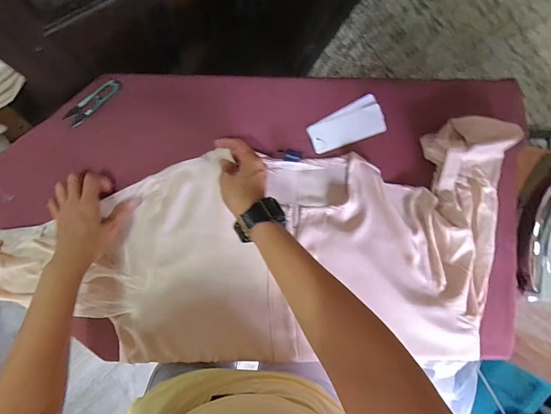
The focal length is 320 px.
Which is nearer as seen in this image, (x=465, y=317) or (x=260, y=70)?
(x=465, y=317)

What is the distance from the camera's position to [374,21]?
84.9 cm

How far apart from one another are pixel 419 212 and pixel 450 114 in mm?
168

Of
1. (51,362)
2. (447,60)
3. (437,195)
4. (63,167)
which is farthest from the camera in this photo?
(447,60)

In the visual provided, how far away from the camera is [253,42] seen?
3.239ft

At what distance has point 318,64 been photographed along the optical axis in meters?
1.168

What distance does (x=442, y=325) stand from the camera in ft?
1.823

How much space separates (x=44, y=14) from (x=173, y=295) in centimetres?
39.9

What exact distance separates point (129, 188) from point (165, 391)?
309 millimetres

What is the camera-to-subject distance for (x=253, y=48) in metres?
0.999

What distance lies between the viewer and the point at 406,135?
56.0cm

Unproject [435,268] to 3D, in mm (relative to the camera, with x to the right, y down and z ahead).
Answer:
(257, 101, 551)

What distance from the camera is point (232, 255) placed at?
50.2cm

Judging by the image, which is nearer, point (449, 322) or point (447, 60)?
point (449, 322)

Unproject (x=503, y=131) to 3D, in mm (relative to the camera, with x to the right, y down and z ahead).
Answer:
(343, -116, 527)

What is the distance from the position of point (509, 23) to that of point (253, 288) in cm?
64.8

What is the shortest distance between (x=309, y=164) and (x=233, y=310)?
0.267m

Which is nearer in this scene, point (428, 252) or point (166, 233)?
point (166, 233)

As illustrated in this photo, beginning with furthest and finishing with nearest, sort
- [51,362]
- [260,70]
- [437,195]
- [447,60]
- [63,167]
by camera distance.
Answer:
[260,70] → [447,60] → [437,195] → [63,167] → [51,362]

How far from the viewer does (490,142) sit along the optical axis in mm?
519

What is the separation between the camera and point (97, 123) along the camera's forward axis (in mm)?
470

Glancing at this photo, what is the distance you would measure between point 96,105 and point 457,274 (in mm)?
634

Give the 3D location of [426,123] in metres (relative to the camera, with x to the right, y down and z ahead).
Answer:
(0.247, -0.139, 0.558)
